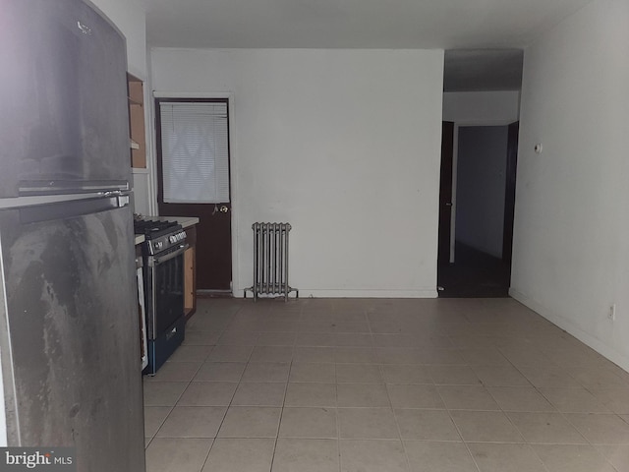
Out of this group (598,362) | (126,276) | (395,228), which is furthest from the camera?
(395,228)

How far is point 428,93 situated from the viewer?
4.46 m

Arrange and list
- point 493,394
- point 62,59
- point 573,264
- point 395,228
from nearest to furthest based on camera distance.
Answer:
point 62,59 → point 493,394 → point 573,264 → point 395,228

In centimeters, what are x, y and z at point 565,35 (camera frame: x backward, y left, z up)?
(-365, -218, 173)

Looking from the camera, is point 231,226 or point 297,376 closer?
point 297,376

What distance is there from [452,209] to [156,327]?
5.14 m

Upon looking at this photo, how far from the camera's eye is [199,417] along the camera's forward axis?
2289 mm

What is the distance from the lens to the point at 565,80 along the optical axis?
365 cm

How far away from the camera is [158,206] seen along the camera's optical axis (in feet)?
15.3

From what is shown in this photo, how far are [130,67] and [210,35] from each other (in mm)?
1050

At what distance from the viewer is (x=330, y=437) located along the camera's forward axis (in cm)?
210

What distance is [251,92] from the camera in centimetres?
448

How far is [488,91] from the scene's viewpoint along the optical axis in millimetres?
6281

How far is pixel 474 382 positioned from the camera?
270 cm

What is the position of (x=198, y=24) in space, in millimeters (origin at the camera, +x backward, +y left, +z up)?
(-3732, 1033, 1878)

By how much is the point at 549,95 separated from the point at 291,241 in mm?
2895

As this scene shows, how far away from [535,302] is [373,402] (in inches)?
100.0

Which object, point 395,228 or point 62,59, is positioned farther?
point 395,228

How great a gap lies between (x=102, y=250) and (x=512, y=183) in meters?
6.44

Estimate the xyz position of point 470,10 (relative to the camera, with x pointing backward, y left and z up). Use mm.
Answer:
(-3412, -1263, 1829)

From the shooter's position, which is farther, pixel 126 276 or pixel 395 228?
pixel 395 228

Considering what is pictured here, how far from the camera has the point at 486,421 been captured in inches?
88.4

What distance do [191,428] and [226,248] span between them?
267cm
